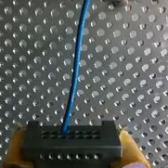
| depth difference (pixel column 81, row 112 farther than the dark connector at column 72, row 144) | 27 centimetres. |
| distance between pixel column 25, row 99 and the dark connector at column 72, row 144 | 28 centimetres. |
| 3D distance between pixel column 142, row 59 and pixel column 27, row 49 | 15 centimetres. |
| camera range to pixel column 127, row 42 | 36 centimetres. |
